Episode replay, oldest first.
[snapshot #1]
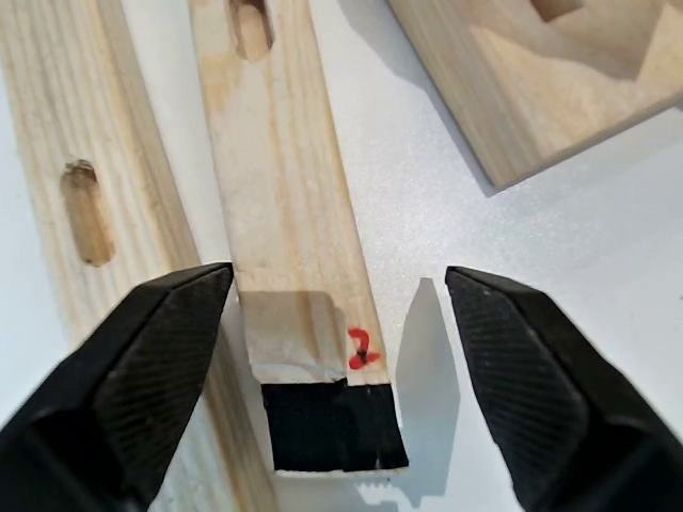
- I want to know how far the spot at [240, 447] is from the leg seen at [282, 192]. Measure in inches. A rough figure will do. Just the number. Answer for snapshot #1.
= 3
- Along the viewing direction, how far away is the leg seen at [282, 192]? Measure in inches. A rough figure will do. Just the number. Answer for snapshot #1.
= 4
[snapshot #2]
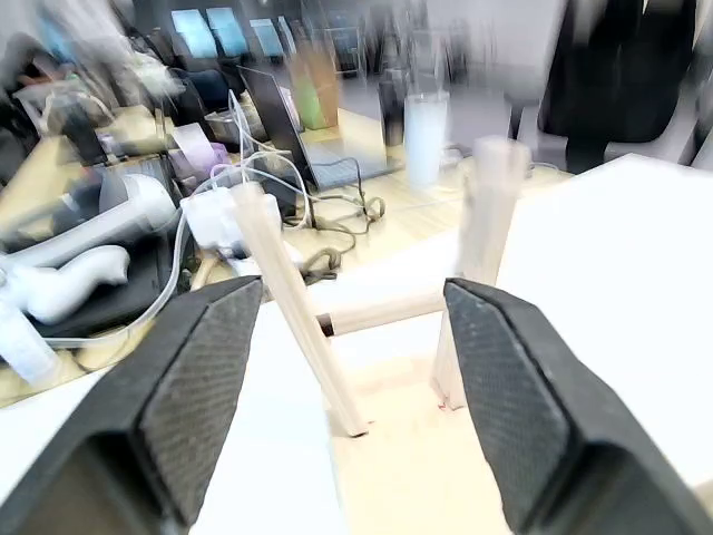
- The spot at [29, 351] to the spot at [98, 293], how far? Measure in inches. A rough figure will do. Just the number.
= 5
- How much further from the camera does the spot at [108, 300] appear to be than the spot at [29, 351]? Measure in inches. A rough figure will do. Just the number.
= 4
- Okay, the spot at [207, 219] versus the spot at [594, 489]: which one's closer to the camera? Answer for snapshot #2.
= spot at [594, 489]
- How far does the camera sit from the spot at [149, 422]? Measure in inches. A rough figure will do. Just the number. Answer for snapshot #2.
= 2
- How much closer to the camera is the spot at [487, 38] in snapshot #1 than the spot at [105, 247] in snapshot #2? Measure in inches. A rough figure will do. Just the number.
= 15
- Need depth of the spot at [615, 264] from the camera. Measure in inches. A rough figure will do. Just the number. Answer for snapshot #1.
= 4
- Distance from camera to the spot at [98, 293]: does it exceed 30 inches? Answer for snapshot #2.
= no
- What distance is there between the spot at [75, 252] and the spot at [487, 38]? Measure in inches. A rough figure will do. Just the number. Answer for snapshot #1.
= 6
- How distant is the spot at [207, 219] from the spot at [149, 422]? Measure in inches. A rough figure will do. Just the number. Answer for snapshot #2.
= 20
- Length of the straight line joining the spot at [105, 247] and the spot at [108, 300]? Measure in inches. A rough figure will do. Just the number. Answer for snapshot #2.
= 3
